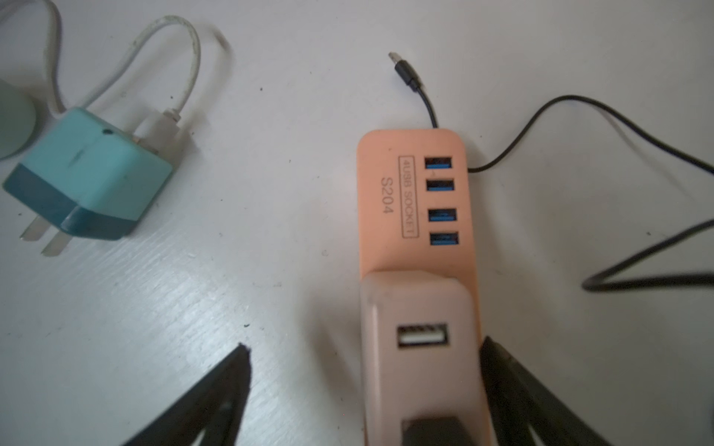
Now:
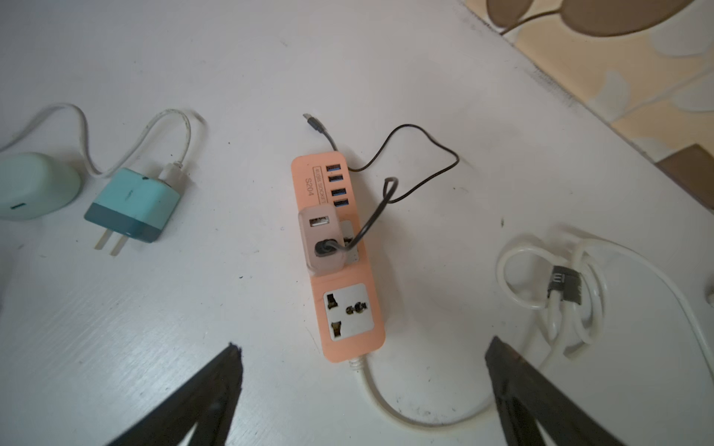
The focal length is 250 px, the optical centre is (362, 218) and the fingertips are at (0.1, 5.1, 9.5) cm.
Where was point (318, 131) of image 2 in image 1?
[411, 88]
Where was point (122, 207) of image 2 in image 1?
[62, 178]
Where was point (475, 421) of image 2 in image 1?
out of view
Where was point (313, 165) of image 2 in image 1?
[400, 152]
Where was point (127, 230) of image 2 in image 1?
[64, 222]
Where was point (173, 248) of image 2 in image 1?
[148, 254]
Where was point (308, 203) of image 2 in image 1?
[384, 235]
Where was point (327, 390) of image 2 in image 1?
out of view
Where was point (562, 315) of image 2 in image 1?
out of view
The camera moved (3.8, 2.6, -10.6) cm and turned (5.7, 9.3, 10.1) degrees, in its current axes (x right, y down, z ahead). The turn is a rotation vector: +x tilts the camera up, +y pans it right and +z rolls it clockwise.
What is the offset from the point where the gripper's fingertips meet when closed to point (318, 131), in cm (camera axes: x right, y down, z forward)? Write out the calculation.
Same point in image 1: (411, 88)
Lens distortion: small
Corrected for the turn = (411, 88) rotated by (-5.7, -9.3, -10.1) degrees = (349, 117)
Parallax in x = 349 - 318 = 31 px
Pixels from centre = 349 - 362 = -13 px
Depth = (focal length * move right - pixels from centre * move ahead) / parallax = (250 * 3.8 - (-13) * (-10.6)) / 31 = (950 - 137.8) / 31 = 812.2 / 31 = 26.2 cm
Right of the camera ~ -4.6 cm
Down from the camera ~ -8.5 cm
From the fingertips = (right, down, depth) - fingertips = (-4.6, -8.5, 26.2) - (0.1, 5.1, 9.5) = (-4.7, -13.6, 16.7) cm
Is that point where the fingertips would close? no
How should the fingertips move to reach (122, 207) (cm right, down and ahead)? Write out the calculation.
Same point in image 1: (62, 178)
Lens distortion: small
Corrected for the turn = (62, 178) rotated by (-5.7, -9.3, -10.1) degrees = (-63, 267)
Parallax in x = -63 - 122 = -185 px
Pixels from centre = -63 - 362 = -425 px
Depth = (focal length * move right - pixels from centre * move ahead) / parallax = (250 * 3.8 - (-425) * (-10.6)) / (-185) = (950 - 4505) / (-185) = -3555 / (-185) = 19.2 cm
Right of the camera = (x - centre x) * depth / focal length = (122 - 362) * 19.2 / 250 = -18.4 cm
Down from the camera = (y - centre y) * depth / focal length = (207 - 218) * 19.2 / 250 = -0.8 cm
From the fingertips = (right, down, depth) - fingertips = (-18.4, -0.8, 19.2) - (0.1, 5.1, 9.5) = (-18.5, -5.9, 9.7) cm
Is that point where the fingertips would close? no
